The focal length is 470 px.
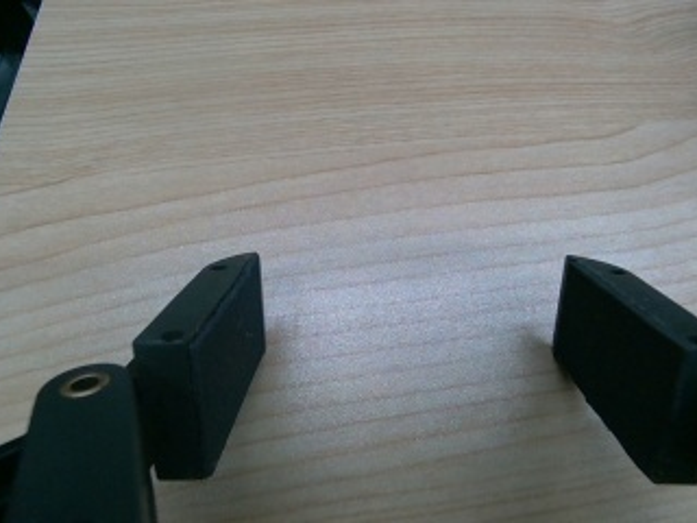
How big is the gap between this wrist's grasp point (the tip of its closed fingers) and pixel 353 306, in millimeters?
13

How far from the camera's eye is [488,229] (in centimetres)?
12.4

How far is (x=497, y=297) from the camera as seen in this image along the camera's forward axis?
0.378ft

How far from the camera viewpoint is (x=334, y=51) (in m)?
0.159

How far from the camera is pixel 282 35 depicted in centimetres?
16.3

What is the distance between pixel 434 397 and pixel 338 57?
0.114 m

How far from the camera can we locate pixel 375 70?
0.154 metres

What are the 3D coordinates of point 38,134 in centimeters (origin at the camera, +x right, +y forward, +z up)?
(-9.3, 14.5, 3.8)

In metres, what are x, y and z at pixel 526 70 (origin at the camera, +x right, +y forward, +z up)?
(0.058, 0.152, 0.063)

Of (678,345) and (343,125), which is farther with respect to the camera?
(343,125)

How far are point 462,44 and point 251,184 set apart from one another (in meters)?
0.088

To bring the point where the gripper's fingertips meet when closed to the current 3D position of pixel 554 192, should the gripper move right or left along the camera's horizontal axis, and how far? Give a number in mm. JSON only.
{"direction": "right", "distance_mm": 43}

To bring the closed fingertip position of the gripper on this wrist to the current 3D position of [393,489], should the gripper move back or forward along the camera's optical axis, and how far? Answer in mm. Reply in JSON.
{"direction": "back", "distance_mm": 17}

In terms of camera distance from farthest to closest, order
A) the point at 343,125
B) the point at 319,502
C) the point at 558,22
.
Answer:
the point at 558,22 → the point at 343,125 → the point at 319,502

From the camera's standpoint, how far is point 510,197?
129 mm

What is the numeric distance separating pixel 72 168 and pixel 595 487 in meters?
0.155

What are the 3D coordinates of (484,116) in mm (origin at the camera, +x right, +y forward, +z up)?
(42, 143, 44)

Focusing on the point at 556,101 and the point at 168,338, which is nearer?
the point at 168,338

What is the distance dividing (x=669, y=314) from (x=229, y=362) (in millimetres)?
68

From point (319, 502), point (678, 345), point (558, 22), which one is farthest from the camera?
point (558, 22)

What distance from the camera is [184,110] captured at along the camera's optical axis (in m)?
0.148

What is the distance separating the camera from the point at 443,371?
10.7cm

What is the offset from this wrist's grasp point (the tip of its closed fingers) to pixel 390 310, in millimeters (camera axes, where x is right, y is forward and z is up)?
(-4, 1, -4)

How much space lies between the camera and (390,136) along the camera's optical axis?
5.53 inches

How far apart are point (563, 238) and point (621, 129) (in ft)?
0.151

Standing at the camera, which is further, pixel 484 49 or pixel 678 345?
pixel 484 49

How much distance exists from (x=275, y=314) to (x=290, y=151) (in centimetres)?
5.1
